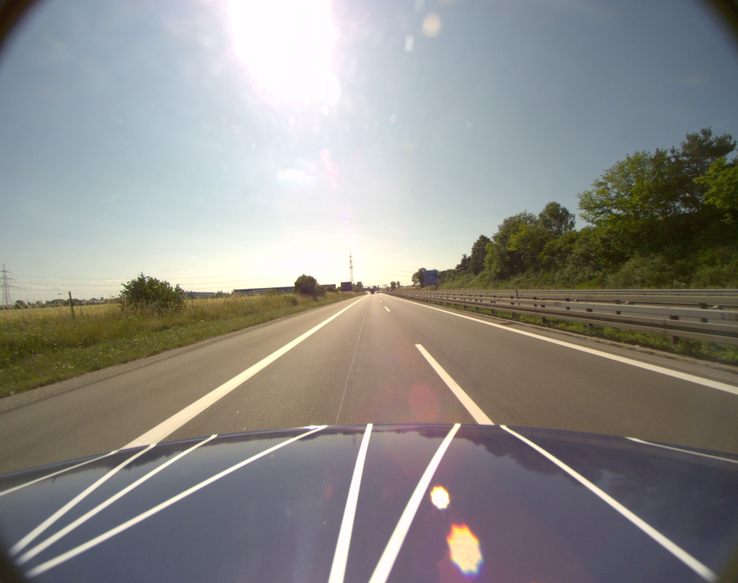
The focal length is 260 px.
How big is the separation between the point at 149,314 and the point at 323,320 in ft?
25.3

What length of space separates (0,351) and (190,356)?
4019 mm

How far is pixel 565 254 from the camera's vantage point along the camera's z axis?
34.6 m

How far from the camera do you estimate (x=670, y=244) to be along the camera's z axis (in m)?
22.8

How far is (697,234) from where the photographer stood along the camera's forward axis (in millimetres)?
21698

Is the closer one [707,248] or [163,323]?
[163,323]

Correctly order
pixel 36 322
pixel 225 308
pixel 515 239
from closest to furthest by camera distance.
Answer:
pixel 36 322 → pixel 225 308 → pixel 515 239

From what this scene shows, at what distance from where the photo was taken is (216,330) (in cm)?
1070

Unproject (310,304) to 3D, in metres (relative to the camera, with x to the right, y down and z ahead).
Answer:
(-7.43, 1.30, 32.26)

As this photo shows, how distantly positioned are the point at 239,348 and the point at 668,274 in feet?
103

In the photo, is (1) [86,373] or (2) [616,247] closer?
(1) [86,373]

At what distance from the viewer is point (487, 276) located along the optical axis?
5889cm

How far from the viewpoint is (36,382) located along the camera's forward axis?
507 cm

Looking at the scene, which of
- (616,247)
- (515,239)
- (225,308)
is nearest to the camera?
(225,308)

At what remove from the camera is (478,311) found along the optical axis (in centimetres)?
1506

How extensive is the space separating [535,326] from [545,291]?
78.0ft

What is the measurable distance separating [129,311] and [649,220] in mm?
37877

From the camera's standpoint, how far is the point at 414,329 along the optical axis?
1061 centimetres

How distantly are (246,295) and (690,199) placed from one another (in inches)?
1571

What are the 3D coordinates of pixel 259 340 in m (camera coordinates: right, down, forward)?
(-4.04, 1.66, 9.40)

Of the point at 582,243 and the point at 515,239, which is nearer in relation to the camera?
the point at 582,243

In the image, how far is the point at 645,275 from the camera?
2233cm

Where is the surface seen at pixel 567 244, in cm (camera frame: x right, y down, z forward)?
(2569, -644, 3379)
